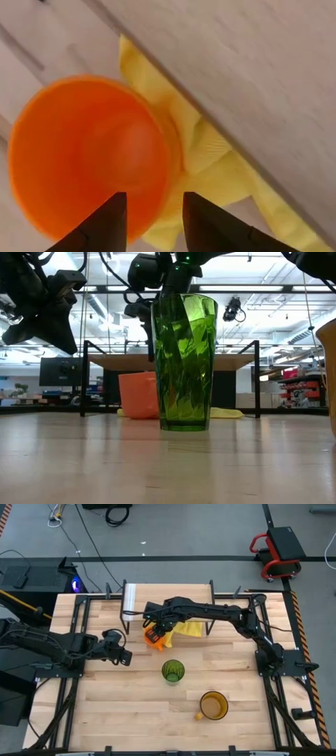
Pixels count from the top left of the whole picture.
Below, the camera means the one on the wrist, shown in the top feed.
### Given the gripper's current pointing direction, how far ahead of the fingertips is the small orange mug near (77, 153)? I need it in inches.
3.2 inches

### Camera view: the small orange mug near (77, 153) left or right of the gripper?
left

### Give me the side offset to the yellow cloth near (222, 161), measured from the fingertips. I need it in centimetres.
right: 5.0 centimetres

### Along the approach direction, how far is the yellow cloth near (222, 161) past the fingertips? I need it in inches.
3.4 inches

